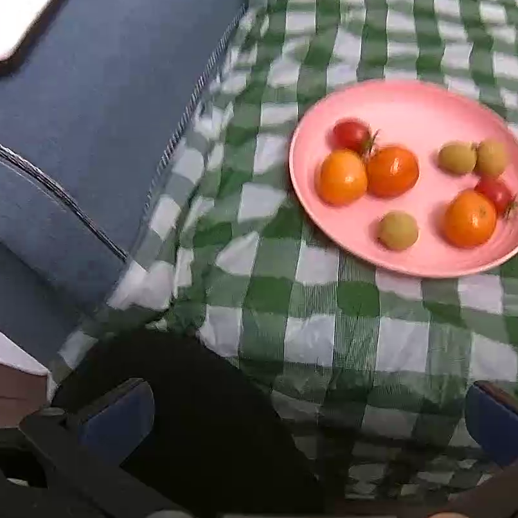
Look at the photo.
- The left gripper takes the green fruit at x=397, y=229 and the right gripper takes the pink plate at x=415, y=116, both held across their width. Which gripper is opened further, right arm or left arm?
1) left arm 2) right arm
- 2
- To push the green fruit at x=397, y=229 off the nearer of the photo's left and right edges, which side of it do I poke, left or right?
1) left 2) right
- 1
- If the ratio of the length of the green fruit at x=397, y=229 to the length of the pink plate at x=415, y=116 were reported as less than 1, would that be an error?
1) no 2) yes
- 1
